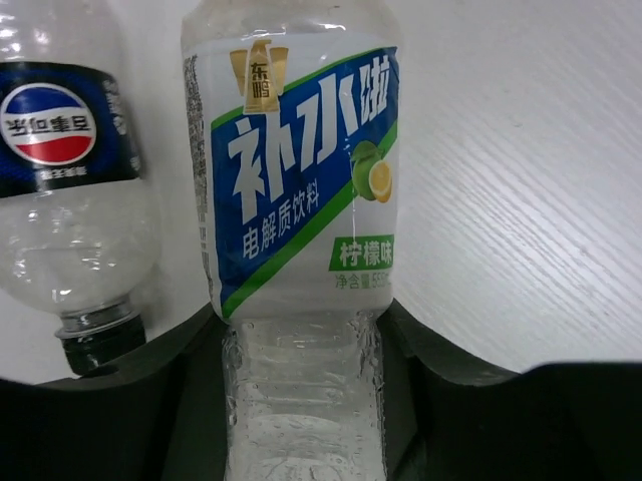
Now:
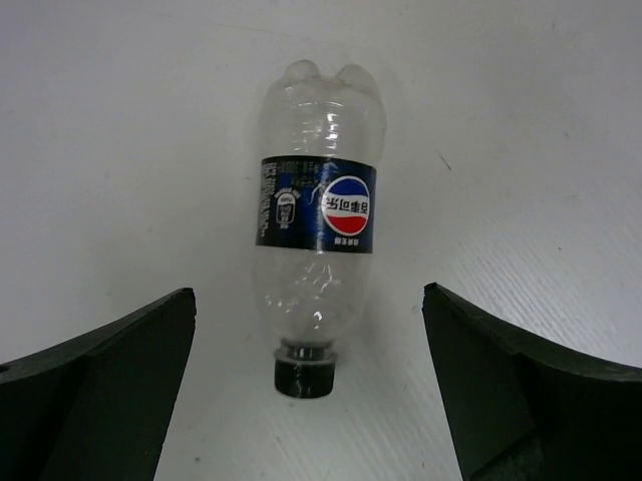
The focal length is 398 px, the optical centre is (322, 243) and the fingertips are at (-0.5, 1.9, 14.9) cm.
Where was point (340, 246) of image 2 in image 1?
[56, 180]
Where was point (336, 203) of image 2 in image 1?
[24, 126]
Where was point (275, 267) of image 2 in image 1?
out of view
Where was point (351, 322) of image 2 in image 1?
[138, 265]
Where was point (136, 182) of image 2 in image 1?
out of view
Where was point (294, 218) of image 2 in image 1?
out of view
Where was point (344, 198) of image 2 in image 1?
[36, 117]
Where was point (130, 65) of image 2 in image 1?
out of view
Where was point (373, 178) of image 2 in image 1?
[91, 80]
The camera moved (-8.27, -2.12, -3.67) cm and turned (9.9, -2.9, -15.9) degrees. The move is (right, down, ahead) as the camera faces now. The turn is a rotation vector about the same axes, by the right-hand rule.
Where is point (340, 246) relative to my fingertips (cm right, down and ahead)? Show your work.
Same point in image 1: (56, 180)
Lens distortion: small
Without the rotation = (56, 180) rotated by (-9.9, 2.9, 15.9) degrees = (107, 186)
Parallax in x = 107 - 340 = -233 px
Pixels from centre = 107 - 322 = -215 px
Depth = (focal length * move right - pixels from centre * move ahead) / parallax = (398 * (-8.27) - (-215) * (-3.67)) / (-233) = (-3291.46 - 789.05) / (-233) = -4080.51 / (-233) = 17.5 cm
Right of the camera = (x - centre x) * depth / focal length = (340 - 322) * 17.5 / 398 = 0.8 cm
Down from the camera = (y - centre y) * depth / focal length = (246 - 243) * 17.5 / 398 = 0.1 cm
Offset = (right, down, depth) - fingertips = (0.8, 0.1, 17.5) - (-0.5, 1.9, 14.9) = (1.3, -1.8, 2.6) cm
Between the fingers? no
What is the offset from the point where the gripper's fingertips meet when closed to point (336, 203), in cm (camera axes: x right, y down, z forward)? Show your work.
Same point in image 1: (24, 126)
Lens distortion: small
Without the rotation = (24, 126) rotated by (-9.9, 2.9, 15.9) degrees = (98, 132)
Parallax in x = 98 - 336 = -238 px
Pixels from centre = 98 - 322 = -224 px
Depth = (focal length * move right - pixels from centre * move ahead) / parallax = (398 * (-8.27) - (-224) * (-3.67)) / (-238) = (-3291.46 - 822.08) / (-238) = -4113.54 / (-238) = 17.3 cm
Right of the camera = (x - centre x) * depth / focal length = (336 - 322) * 17.3 / 398 = 0.6 cm
Down from the camera = (y - centre y) * depth / focal length = (203 - 243) * 17.3 / 398 = -1.7 cm
Offset = (right, down, depth) - fingertips = (0.6, -1.7, 17.3) - (-0.5, 1.9, 14.9) = (1.1, -3.6, 2.4) cm
Between the fingers? no
